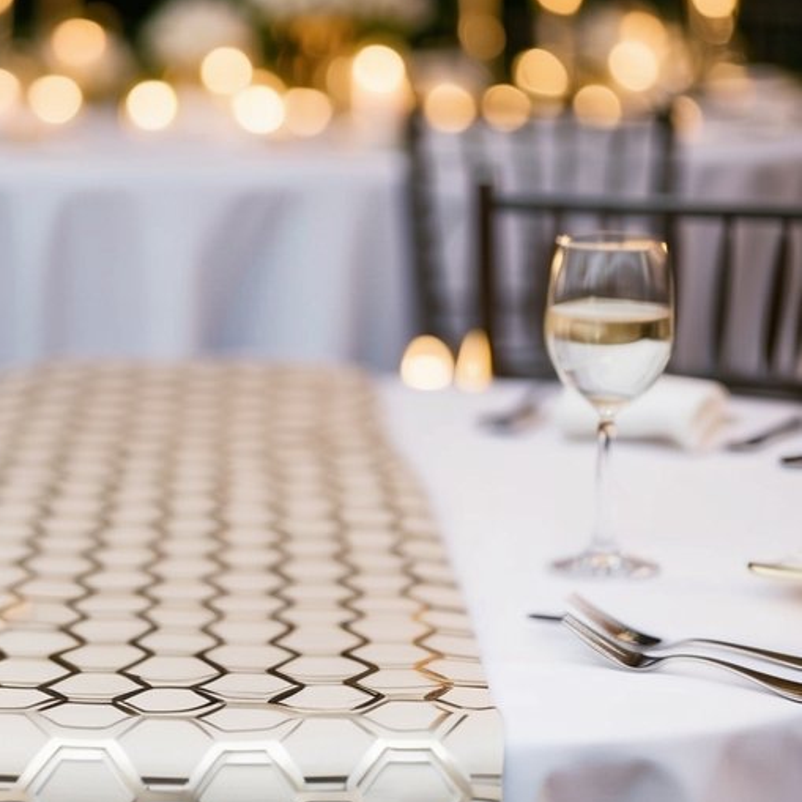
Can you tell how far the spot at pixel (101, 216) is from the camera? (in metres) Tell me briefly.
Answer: I'd say 3.96 m.
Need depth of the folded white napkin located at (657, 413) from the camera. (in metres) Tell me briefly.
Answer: The folded white napkin located at (657, 413) sits about 2.37 m away.
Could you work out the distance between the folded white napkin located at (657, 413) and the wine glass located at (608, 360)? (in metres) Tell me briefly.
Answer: The distance is about 0.39 m.
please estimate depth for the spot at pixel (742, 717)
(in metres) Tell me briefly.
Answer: About 1.82 m.
